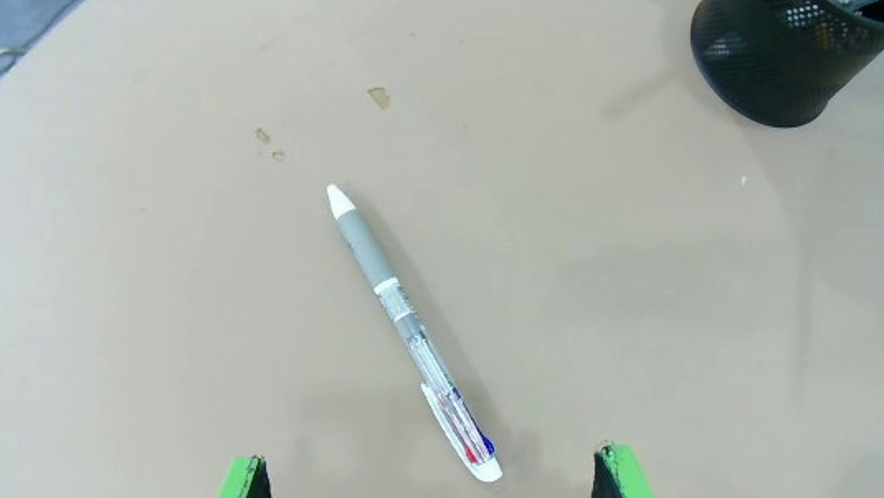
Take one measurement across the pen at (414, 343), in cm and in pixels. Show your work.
Actual size ≈ 14.1 cm
Opposite edges: (327, 188), (491, 481)
Size in the image = √((491 - 327)² + (481 - 188)²) = 336 px
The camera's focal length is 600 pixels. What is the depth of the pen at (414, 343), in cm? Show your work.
Depth = focal length · actual size / size in the image = 600 · 14.1 / 336 = 25.2 cm
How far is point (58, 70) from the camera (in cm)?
29.6
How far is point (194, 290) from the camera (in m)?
0.267
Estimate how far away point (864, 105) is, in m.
0.230
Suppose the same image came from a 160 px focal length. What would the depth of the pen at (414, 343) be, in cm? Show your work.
Depth = focal length · actual size / size in the image = 160 · 14.1 / 336 = 6.7 cm
